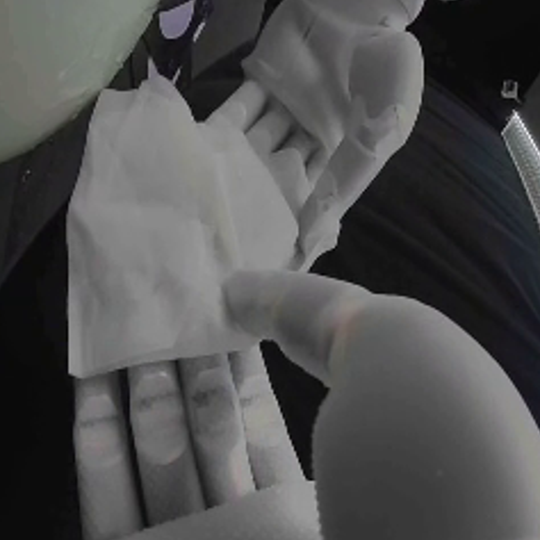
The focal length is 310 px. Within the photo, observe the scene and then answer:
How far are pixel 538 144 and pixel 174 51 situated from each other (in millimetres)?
2360

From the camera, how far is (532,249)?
1.179 metres

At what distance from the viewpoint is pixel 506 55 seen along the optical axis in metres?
1.808

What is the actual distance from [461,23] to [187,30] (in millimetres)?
2518

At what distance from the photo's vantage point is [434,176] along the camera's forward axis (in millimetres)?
1190

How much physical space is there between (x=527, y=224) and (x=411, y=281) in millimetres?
1113

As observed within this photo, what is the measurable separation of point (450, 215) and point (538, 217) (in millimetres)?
935

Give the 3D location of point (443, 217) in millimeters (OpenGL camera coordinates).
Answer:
(647, 181, -1050)

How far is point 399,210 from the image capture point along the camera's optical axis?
986mm

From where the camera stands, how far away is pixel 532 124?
1709 mm

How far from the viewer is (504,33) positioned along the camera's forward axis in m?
1.733

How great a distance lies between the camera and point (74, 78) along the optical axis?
95 millimetres

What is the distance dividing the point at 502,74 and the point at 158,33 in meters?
2.731

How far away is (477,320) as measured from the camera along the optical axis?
825 millimetres

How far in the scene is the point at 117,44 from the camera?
0.106m

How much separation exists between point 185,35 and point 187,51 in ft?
0.086

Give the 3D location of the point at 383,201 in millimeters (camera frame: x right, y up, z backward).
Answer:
(377, 193, -988)

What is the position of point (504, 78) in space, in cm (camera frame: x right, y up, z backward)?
(181.5, 135.7, -190.5)
